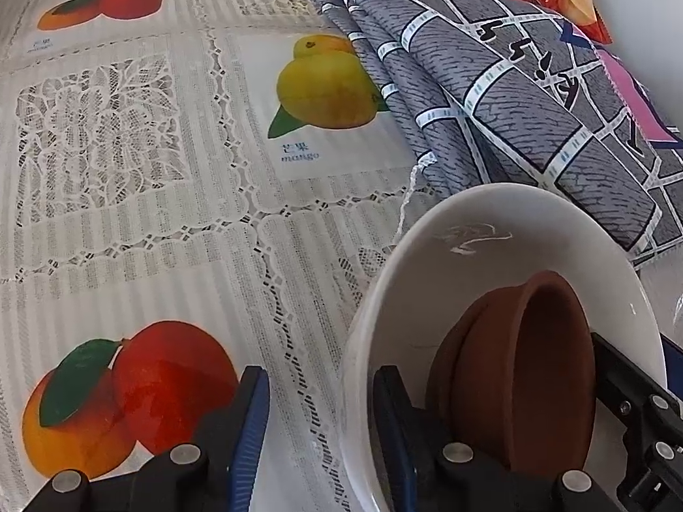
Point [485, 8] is 47 mm above the tabletop.
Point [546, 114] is 62 mm above the tabletop.
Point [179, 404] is 0 mm above the tabletop.
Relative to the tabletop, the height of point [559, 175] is 55 mm.
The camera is 137 mm above the tabletop.
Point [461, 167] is 24 mm above the tabletop.
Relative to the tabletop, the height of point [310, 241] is 0 mm.
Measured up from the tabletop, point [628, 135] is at 33 mm.
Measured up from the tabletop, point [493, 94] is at 53 mm.
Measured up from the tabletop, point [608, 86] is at 42 mm.
